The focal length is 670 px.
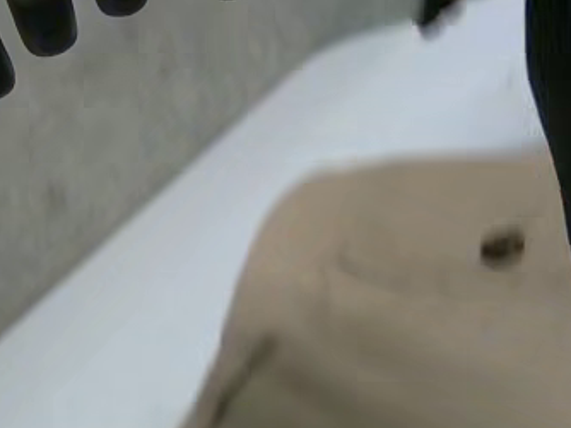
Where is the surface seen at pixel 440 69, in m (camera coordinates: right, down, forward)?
(0.140, -0.131, 0.625)

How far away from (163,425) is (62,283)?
34.7cm

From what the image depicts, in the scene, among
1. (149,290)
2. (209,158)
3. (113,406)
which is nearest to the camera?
(113,406)

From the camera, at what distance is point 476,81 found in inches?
22.01

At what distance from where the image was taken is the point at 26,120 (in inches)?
26.21

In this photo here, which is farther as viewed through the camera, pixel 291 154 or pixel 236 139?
pixel 236 139

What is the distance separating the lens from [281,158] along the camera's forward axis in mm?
648

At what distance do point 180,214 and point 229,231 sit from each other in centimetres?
12.1

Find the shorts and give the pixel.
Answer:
[419, 415]

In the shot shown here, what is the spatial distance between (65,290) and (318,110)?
0.316 meters

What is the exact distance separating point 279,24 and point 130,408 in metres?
0.624

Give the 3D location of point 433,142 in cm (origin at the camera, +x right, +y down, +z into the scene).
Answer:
(10.8, -5.2, 50.5)

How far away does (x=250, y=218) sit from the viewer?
0.562 metres

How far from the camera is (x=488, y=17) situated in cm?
67.7

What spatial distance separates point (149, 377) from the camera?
42.4 cm

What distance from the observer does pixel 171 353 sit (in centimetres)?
43.8

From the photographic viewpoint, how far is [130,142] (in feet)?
2.445

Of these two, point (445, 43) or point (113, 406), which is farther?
point (445, 43)
